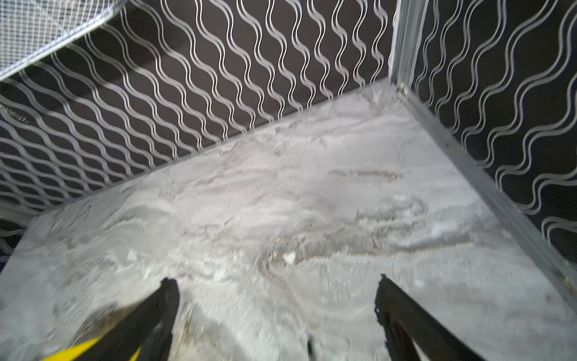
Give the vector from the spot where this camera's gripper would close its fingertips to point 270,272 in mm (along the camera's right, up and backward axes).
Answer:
(-16, -97, -234)

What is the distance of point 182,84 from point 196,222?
28.6cm

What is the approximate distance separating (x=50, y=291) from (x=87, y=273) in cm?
9.9

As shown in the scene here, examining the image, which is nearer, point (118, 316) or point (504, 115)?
point (504, 115)

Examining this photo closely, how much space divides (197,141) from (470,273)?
0.600 meters

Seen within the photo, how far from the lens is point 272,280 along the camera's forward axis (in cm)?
32.0

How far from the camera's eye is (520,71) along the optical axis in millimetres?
248

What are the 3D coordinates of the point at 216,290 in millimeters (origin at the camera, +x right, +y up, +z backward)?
(-107, -181, -341)

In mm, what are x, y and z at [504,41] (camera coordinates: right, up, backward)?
(284, 158, -255)

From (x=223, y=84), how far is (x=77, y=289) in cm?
52.9

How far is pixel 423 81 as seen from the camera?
438mm

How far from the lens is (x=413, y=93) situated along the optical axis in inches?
18.98

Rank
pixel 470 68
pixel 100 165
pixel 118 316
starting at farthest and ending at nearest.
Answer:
pixel 100 165 > pixel 118 316 > pixel 470 68

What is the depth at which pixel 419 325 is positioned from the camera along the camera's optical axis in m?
0.069

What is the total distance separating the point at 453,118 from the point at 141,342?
0.518 metres

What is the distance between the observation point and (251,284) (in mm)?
329

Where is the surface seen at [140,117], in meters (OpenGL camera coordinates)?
(-0.343, 0.133, -0.497)

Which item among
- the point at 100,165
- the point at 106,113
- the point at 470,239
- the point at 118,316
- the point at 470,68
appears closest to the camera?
the point at 470,239

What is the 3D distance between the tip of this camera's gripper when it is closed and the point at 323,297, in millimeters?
231

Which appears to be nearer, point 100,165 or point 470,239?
point 470,239

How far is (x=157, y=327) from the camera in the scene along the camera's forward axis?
77 mm

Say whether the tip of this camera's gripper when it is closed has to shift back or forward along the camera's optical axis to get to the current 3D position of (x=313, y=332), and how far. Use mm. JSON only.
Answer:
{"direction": "forward", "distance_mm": 176}

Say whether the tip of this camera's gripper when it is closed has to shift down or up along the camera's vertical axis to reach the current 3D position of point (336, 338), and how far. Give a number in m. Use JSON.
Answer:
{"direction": "down", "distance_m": 0.145}

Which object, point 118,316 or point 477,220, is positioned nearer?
point 477,220

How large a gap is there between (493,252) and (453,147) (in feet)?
0.690

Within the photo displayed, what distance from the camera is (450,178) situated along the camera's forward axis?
0.312 m

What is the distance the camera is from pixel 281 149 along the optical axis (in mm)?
457
